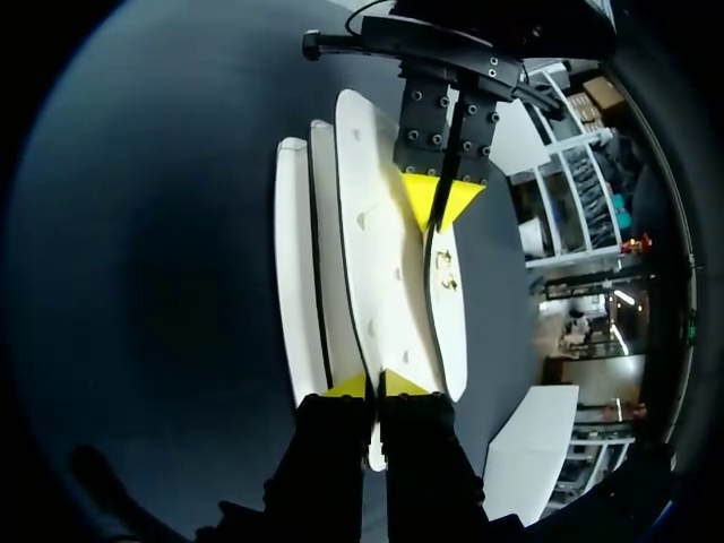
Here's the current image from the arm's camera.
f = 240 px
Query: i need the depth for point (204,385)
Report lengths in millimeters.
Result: about 101 millimeters
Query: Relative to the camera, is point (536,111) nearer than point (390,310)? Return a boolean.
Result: false
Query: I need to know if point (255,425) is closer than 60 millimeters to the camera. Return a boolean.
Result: false
